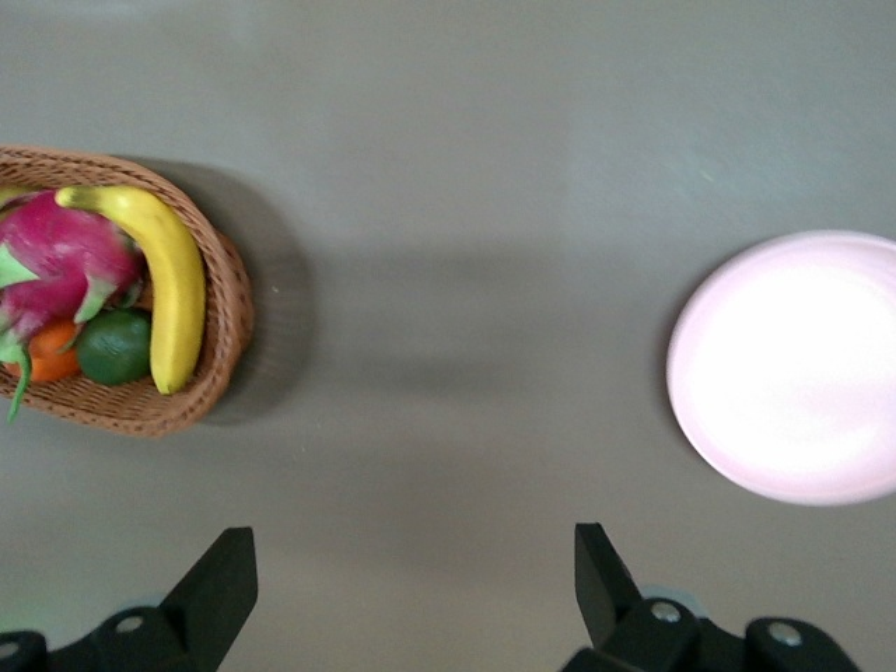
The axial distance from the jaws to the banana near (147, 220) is 29 centimetres.
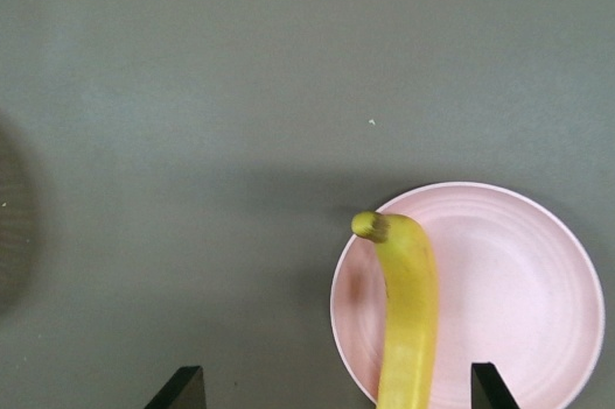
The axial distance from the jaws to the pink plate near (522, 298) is 17 centimetres.
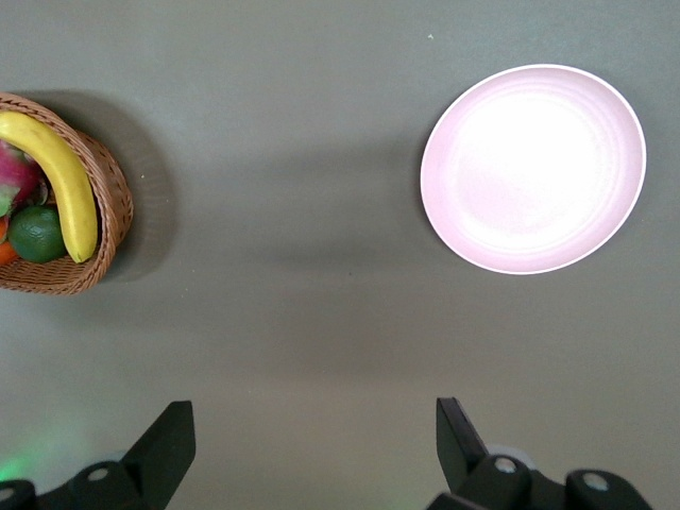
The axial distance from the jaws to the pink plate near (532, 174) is 25 centimetres.
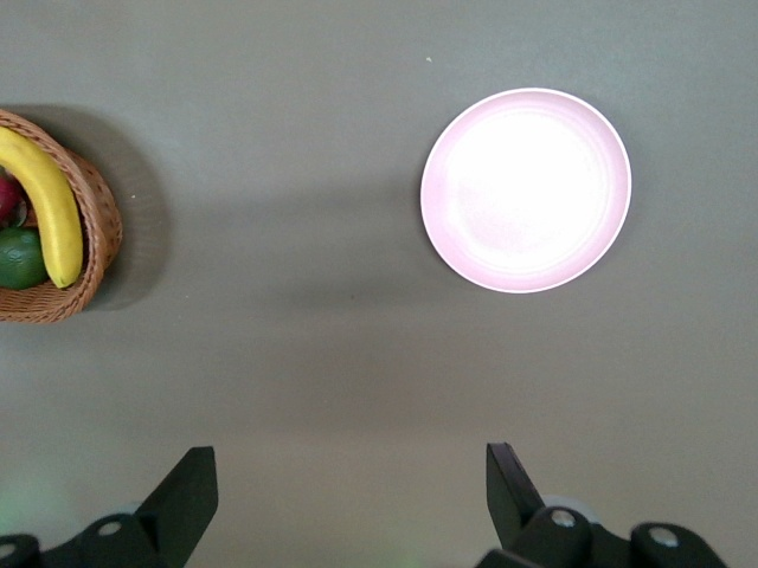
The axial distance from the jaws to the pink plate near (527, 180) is 31 centimetres.
